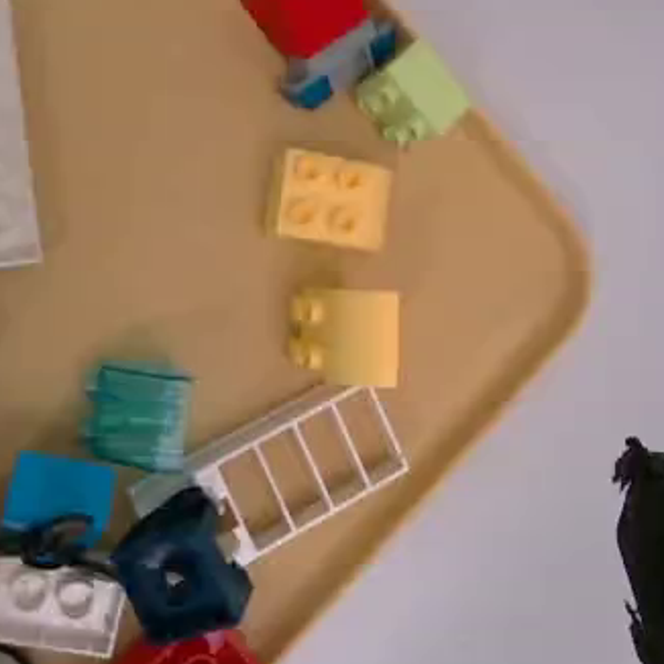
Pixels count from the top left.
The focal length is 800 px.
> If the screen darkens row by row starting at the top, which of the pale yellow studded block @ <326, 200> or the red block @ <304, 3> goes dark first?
The red block
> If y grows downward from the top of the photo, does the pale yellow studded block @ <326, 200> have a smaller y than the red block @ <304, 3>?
No
